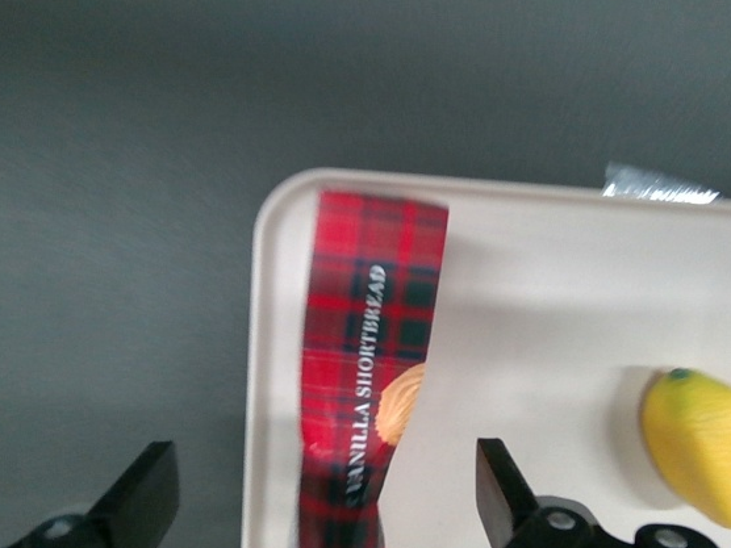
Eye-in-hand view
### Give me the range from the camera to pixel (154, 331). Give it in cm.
23.7

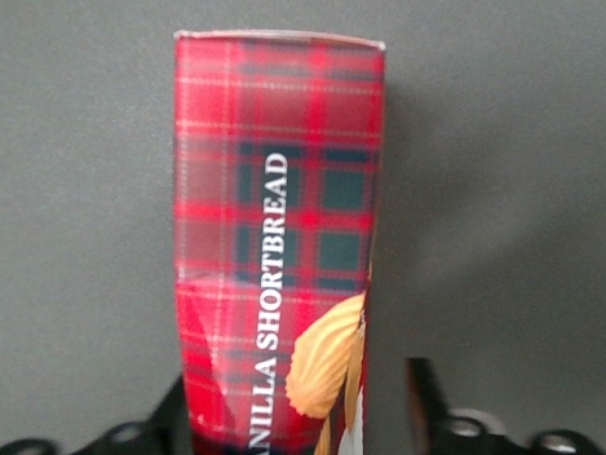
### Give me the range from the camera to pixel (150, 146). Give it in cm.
18.9

